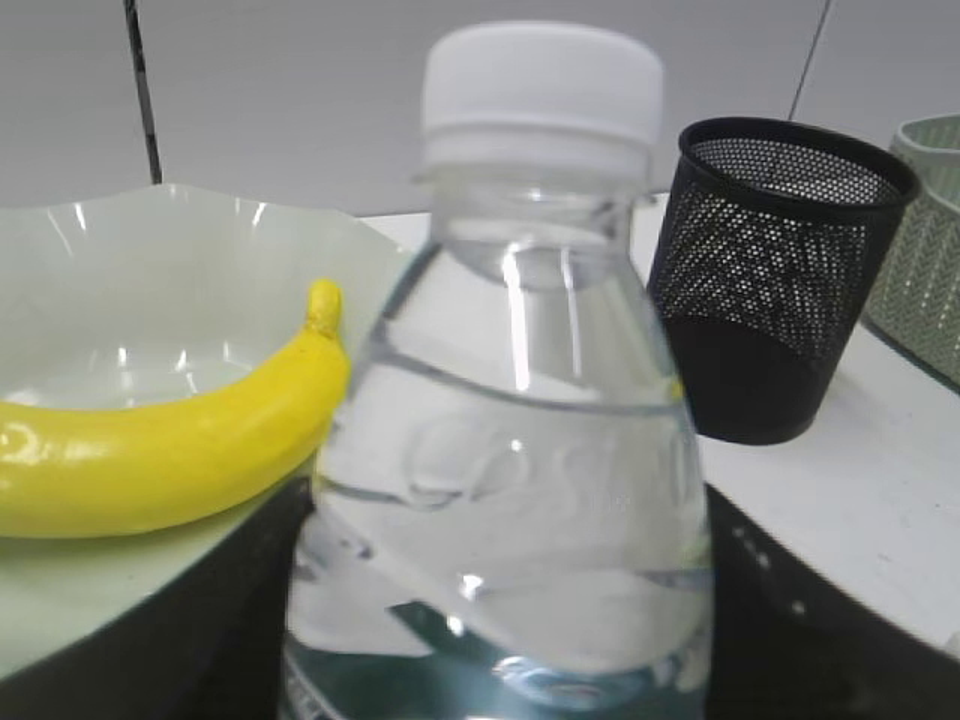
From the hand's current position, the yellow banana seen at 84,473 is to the left.
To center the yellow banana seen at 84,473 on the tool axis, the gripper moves 10.8 cm to the left and 3.3 cm down.
